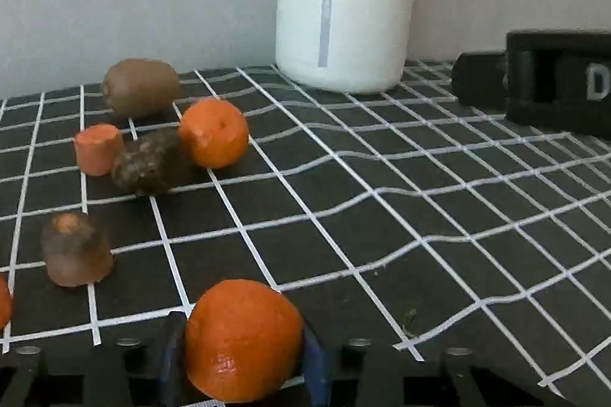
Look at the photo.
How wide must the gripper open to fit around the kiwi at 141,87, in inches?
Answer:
Approximately 2.4 in
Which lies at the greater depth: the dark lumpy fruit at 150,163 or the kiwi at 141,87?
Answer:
The kiwi
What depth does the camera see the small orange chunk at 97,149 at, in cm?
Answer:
Approximately 26.2 cm
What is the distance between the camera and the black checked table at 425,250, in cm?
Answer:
Approximately 20.7 cm
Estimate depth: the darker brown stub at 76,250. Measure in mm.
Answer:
Approximately 182 mm
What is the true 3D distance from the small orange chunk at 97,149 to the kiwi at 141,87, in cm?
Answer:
Approximately 8.1 cm
